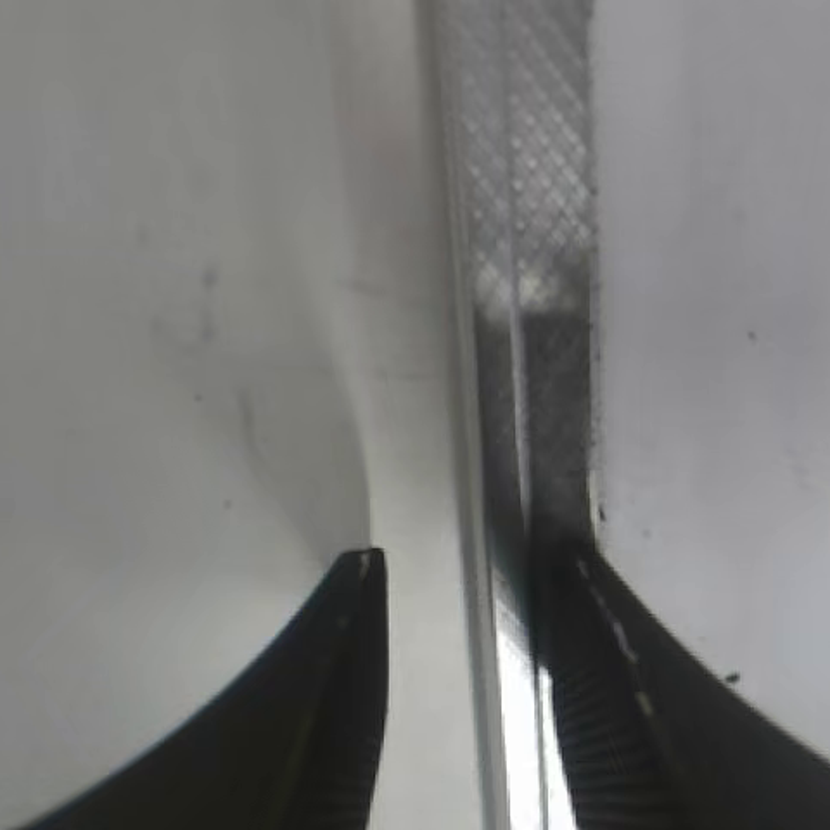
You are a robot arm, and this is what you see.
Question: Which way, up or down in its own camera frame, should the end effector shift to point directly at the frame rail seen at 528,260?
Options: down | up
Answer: up

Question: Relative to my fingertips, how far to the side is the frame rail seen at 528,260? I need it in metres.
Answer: right 0.009 m

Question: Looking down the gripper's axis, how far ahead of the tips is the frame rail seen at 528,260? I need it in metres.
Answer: 0.012 m

